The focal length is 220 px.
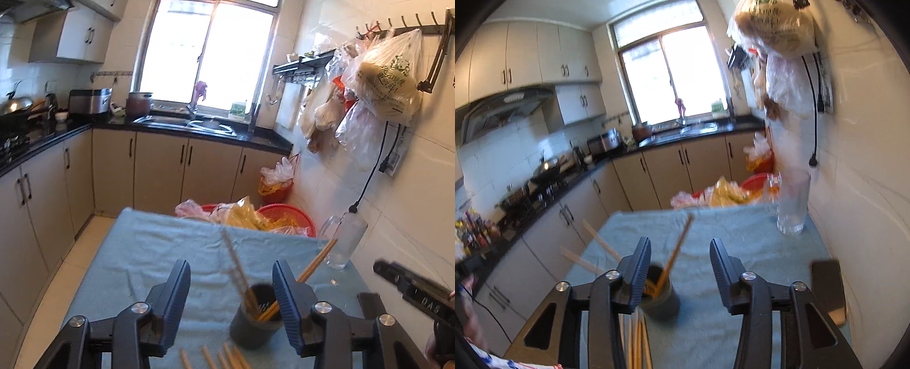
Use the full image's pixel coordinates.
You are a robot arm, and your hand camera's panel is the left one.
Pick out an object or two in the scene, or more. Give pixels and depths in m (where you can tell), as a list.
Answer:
- blue cloth [147, 249]: 0.473 m
- tall clear glass [343, 242]
- dark cup [252, 322]: 0.268 m

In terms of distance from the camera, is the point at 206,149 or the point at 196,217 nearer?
the point at 196,217

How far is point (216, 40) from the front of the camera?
172.2 centimetres

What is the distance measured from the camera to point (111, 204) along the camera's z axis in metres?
1.595

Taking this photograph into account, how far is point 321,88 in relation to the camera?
1054 millimetres

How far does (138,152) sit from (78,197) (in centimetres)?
53.4

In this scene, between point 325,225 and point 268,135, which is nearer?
point 325,225

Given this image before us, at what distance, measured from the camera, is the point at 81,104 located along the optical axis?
122.9 centimetres

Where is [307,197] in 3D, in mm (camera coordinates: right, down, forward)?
(449, 67, 1178)

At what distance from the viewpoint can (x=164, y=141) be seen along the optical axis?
1430 mm

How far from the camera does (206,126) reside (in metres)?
1.631

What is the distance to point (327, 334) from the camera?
0.198 ft

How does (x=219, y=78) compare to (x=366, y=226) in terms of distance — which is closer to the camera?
(x=366, y=226)

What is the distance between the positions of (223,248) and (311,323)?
0.484 meters

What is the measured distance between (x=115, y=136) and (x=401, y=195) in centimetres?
160.6

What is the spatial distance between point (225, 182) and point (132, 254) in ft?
3.835

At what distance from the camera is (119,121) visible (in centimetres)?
141.4

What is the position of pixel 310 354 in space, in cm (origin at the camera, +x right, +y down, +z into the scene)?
(3.2, 6.4, 6.2)
